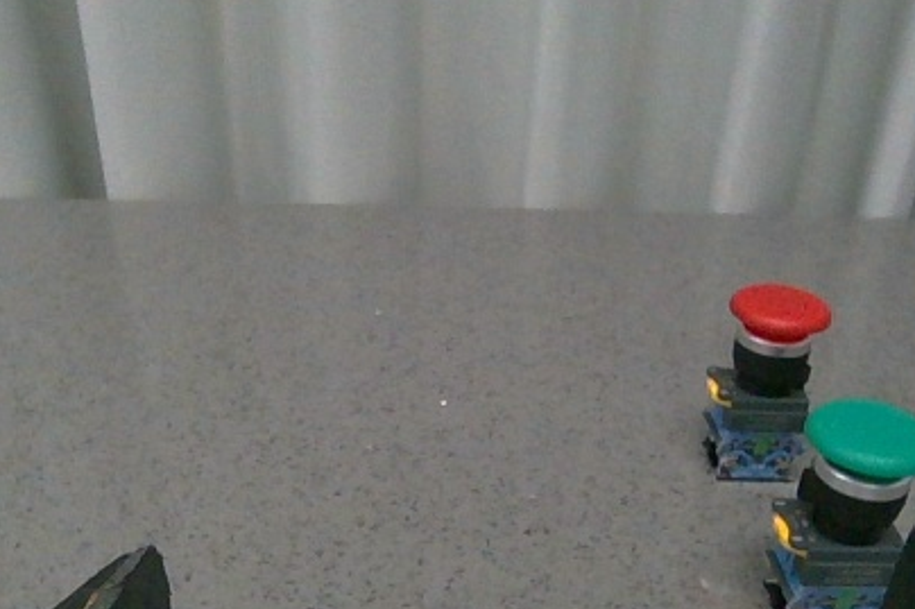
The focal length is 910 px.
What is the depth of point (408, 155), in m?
0.677
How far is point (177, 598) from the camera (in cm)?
31.3
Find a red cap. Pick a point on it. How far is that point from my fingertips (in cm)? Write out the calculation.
Where the fingertips would meet: at (523, 544), depth ≈ 10.2 cm
Red cap: at (777, 311), depth ≈ 34.5 cm
Ahead = object depth − fingertip depth = 34.5 − 10.2 = 24.3 cm
Right of the fingertips ≈ 12.2 cm
Down from the fingertips ≈ -4.5 cm
Distance = √(ahead² + right² + down²) = √(24.3² + 12.2² + (-4.5)²) = 27.6 cm
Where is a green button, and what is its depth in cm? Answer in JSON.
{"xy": [873, 440], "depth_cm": 26.6}
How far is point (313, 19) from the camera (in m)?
0.611
